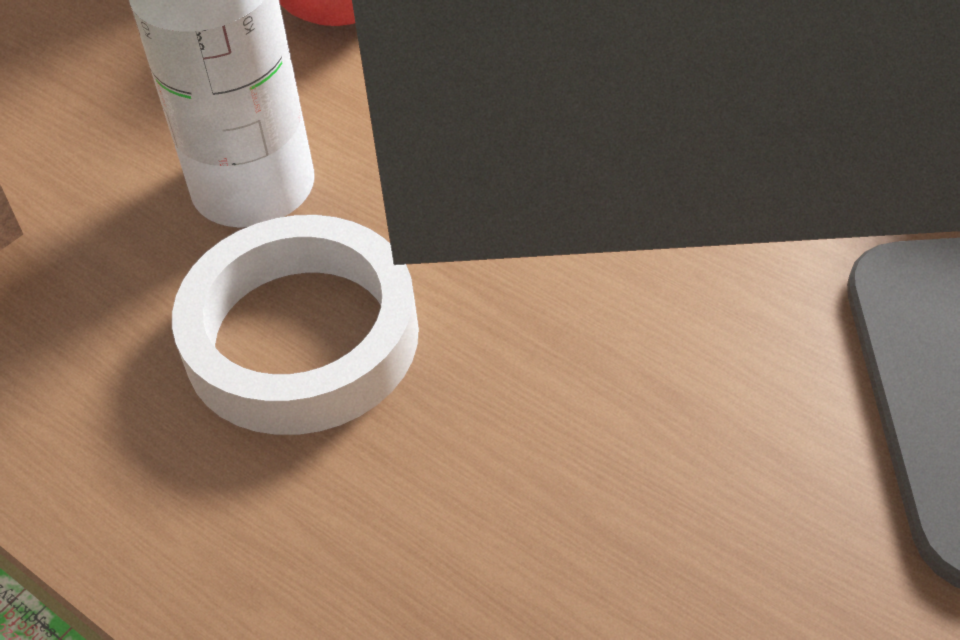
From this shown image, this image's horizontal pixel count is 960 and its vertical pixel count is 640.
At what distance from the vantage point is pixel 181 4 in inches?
20.99

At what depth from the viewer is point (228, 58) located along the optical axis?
1.827ft

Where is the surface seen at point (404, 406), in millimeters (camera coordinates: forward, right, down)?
(562, -31, 36)

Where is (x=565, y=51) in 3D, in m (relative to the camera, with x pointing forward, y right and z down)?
(0.393, 0.025, -0.078)

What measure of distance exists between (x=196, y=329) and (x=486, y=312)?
0.409 ft

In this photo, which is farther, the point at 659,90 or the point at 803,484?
the point at 803,484

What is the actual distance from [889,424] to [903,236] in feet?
0.37

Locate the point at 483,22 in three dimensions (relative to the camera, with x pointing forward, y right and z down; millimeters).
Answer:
(384, 1, -85)

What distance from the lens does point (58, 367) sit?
585 millimetres

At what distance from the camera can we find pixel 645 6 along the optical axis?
0.38m

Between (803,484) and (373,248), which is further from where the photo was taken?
(373,248)

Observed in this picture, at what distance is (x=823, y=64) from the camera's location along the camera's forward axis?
400 mm

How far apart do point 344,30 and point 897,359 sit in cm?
34.2

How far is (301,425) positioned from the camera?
0.55 m

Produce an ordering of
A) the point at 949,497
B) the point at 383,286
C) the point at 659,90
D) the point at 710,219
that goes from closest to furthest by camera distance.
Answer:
the point at 659,90 < the point at 710,219 < the point at 949,497 < the point at 383,286

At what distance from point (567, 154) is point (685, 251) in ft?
0.64

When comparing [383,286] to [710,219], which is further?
[383,286]

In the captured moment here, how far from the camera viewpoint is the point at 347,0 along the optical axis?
683 millimetres

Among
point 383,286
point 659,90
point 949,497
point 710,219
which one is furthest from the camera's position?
point 383,286

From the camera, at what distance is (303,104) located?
0.69 m

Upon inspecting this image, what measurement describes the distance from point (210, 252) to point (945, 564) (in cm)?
32.6

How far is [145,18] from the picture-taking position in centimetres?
54.7

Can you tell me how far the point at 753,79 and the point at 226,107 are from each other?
0.843 ft
